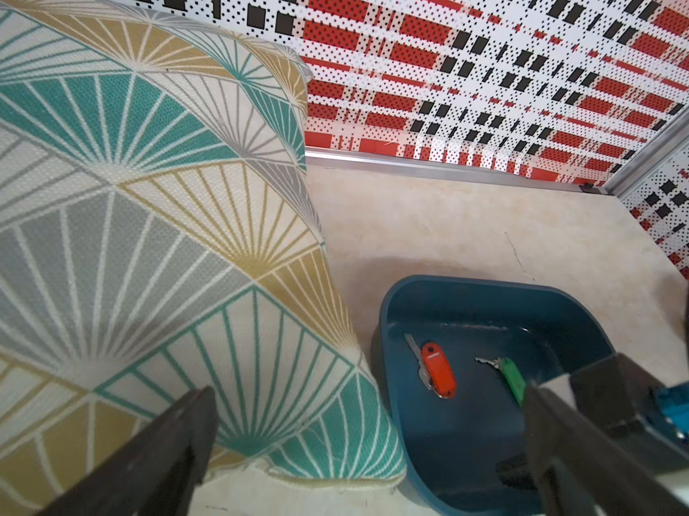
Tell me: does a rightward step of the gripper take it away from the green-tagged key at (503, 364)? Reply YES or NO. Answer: NO
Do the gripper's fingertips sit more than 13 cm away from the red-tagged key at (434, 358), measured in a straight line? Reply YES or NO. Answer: YES
